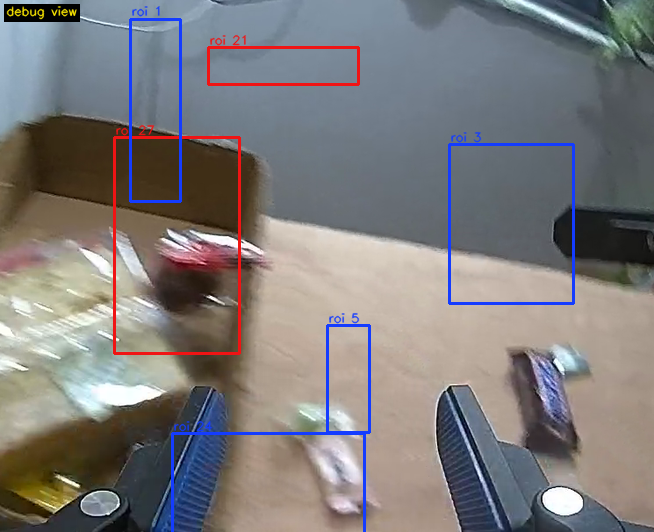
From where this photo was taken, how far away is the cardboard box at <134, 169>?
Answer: I'd estimate 34 centimetres.
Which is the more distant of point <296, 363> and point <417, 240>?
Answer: Point <417, 240> lies farther out.
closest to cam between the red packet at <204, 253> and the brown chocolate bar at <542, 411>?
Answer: The red packet is the nearer one.
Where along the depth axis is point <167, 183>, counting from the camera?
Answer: Around 35 centimetres.
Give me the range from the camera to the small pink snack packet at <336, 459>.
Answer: The camera is 25 centimetres from the small pink snack packet at <336, 459>.
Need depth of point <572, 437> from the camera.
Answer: It's about 30 centimetres away.
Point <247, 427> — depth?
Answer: Roughly 26 centimetres from the viewpoint.
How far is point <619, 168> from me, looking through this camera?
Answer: Close to 88 centimetres.
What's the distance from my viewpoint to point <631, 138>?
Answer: I'd estimate 84 centimetres.
